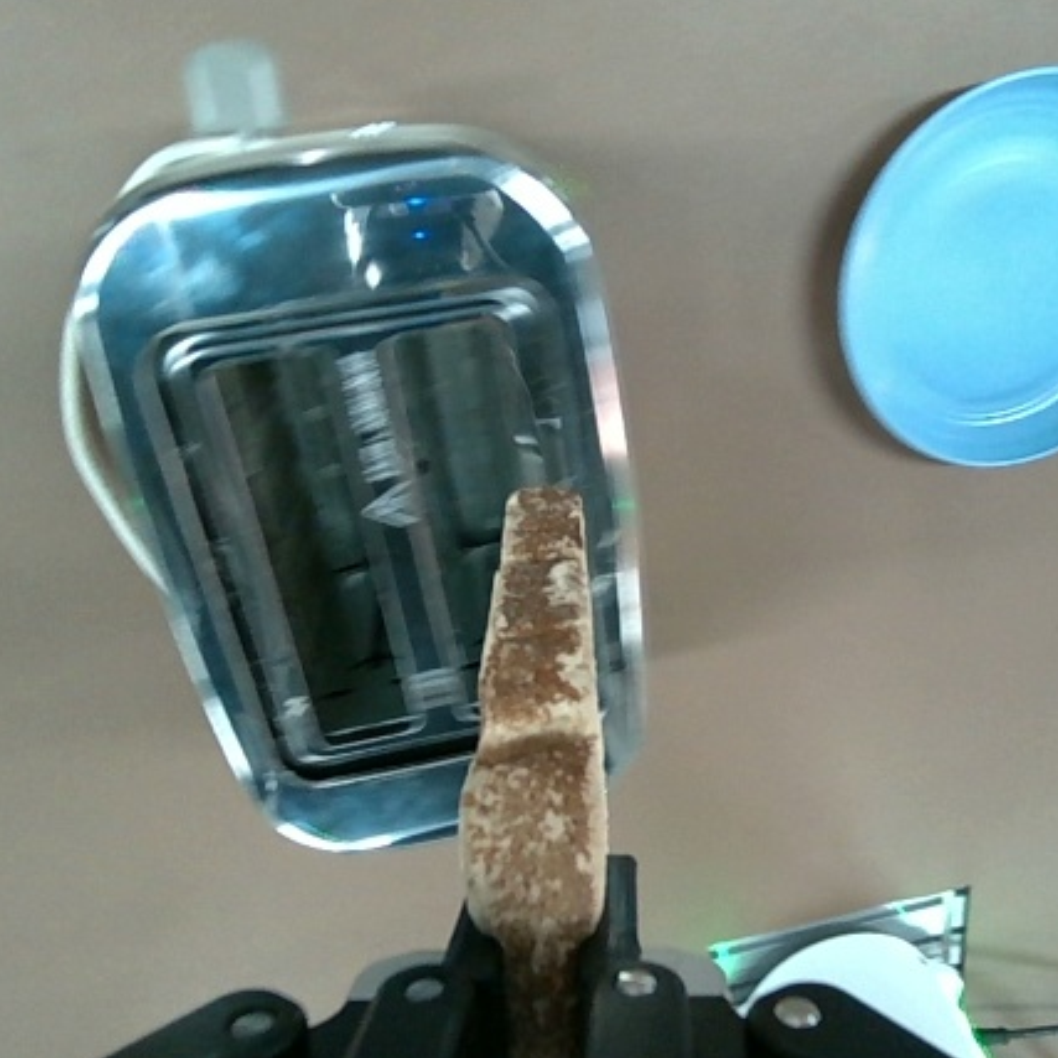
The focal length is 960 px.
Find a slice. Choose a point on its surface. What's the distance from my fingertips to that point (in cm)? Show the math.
Where the fingertips would meet: at (557, 910), depth: about 16.4 cm
Slice: at (538, 734), depth: about 13.9 cm
Ahead = object depth - fingertip depth = 13.9 - 16.4 = -2.5 cm
Right of the fingertips: about -0.1 cm
Down from the fingertips: about -3.5 cm
Total distance = sqrt(ahead^2 + right^2 + down^2) = sqrt((-2.5)^2 + (-0.1)^2 + (-3.5)^2) = 4.3 cm
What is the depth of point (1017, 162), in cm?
47.6
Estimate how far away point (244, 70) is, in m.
0.41
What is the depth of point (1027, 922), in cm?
72.4
